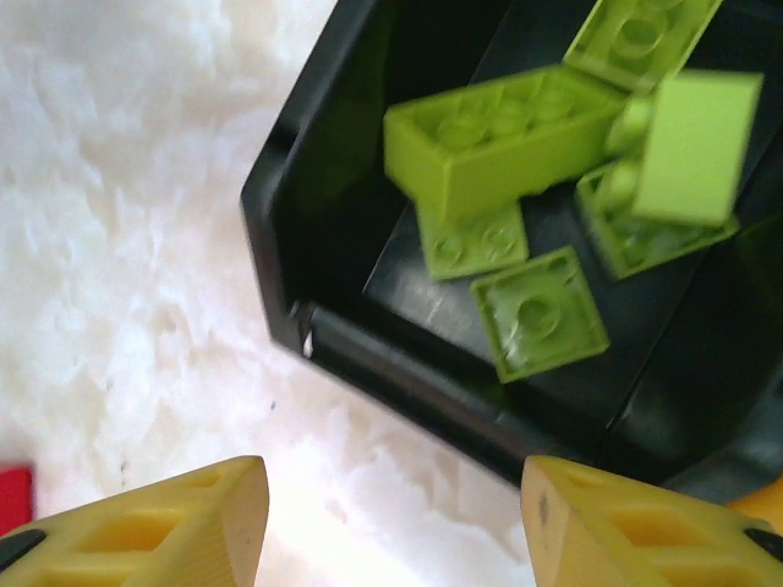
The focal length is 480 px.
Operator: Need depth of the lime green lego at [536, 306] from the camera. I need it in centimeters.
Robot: 14.7 cm
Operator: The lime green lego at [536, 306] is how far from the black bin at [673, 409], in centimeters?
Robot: 4.6 cm
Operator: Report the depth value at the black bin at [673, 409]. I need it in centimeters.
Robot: 12.6 cm
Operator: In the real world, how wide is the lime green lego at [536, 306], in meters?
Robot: 0.032 m
